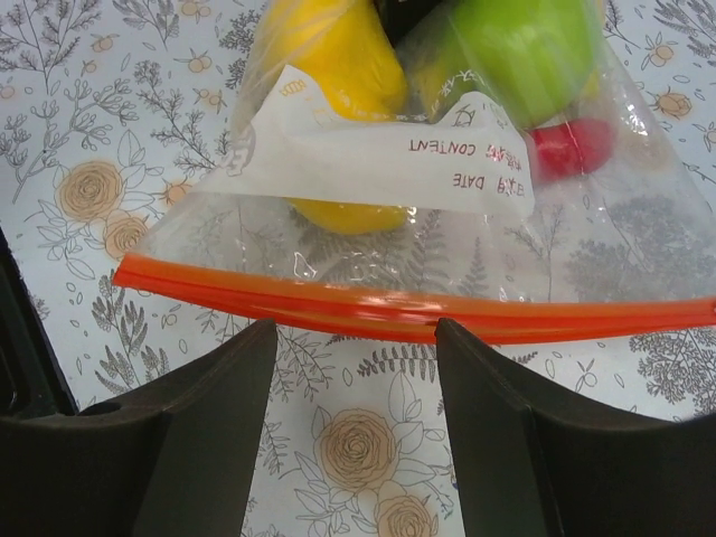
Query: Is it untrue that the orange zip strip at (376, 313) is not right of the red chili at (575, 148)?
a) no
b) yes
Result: a) no
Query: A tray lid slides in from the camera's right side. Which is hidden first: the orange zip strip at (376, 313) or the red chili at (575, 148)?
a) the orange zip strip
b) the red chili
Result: b) the red chili
